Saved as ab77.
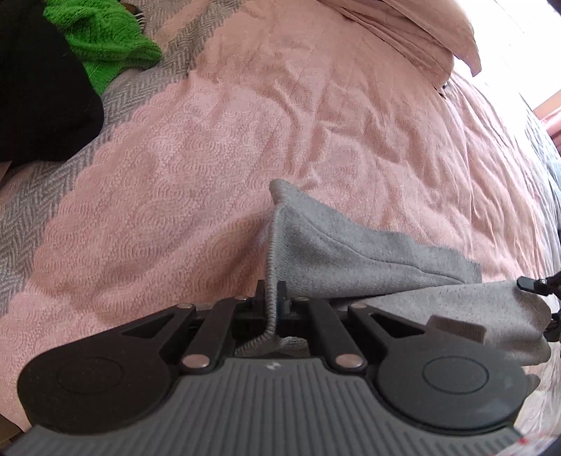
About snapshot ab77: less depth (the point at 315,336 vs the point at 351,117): The point at 315,336.
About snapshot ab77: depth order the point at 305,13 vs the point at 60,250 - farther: The point at 305,13.
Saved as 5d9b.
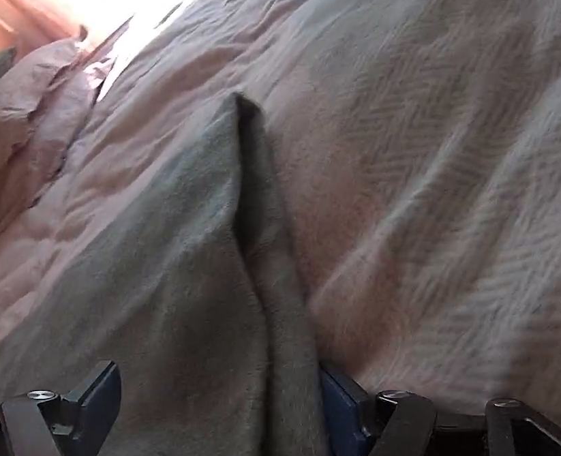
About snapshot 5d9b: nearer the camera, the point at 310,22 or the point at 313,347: The point at 313,347.
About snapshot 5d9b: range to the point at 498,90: 0.142 m.
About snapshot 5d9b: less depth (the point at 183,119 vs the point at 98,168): The point at 183,119.
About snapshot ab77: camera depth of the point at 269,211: 0.245 m.
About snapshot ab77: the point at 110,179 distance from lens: 0.205 m.
